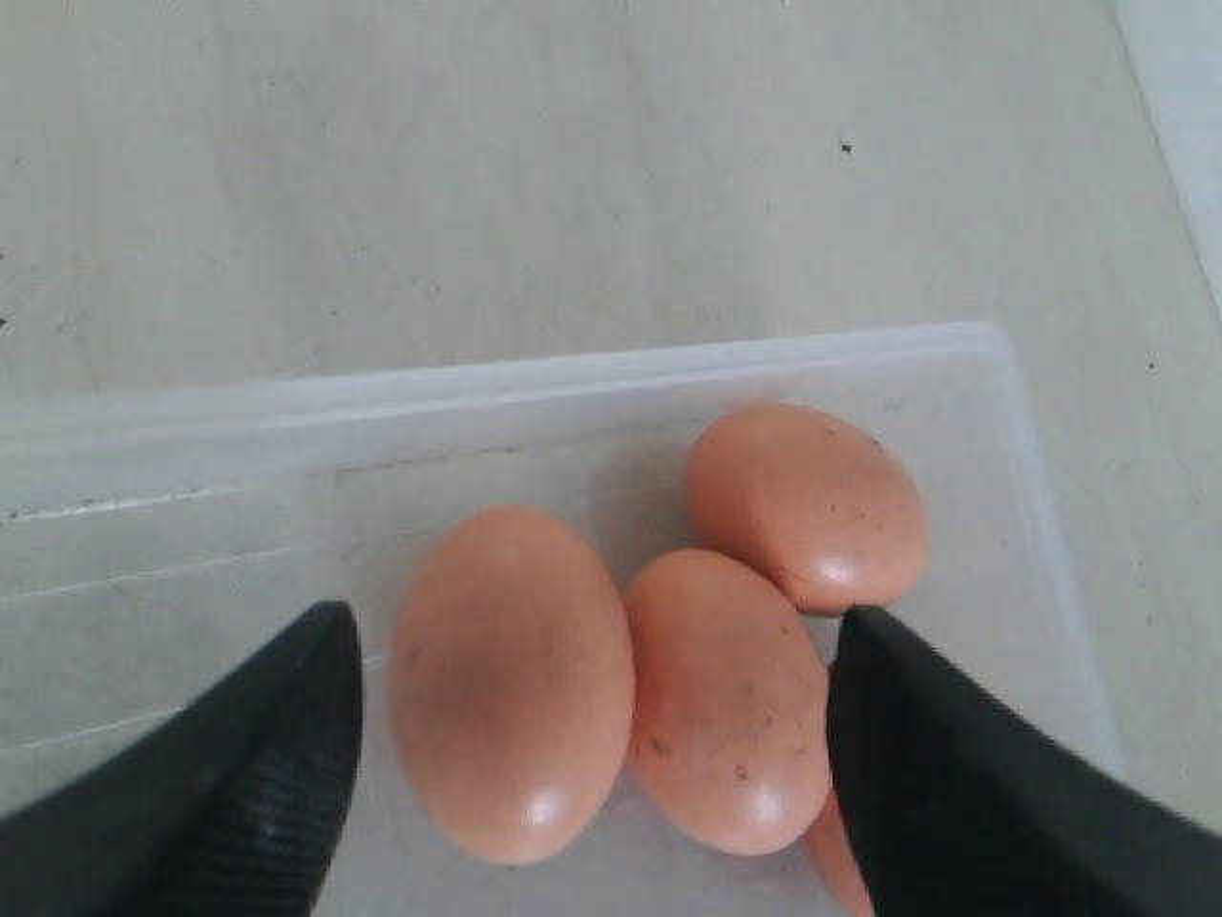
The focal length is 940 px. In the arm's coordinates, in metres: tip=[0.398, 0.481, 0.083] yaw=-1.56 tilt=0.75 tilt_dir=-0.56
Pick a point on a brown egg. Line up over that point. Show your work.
Brown egg: at (510, 658)
Spot straight below the gripper: (516, 664)
Error right in the picture ≈ 0.000 m
Error up in the picture ≈ 0.001 m
Picture right, in the arm's axes = (cos(yaw), sin(yaw)) = (cos(-1.56), sin(-1.56)) = (0.011, -1.000)
Picture up, in the arm's axes = (-sin(yaw), cos(yaw)) = (1.000, 0.011)
Move = error right * picture right + error up * picture up = 0.000 * (0.011, -1.000) + 0.001 * (1.000, 0.011) = (0.001, 0.000) m
Goal = tip + move = (0.398, 0.481) + (0.001, 0.000) = (0.399, 0.481) m
Distance to move = sqrt(0.001^2 + 0.000^2) = 0.001 m
Lined up before the move (within 0.02 m)? 0.001 < 0.02, so yes
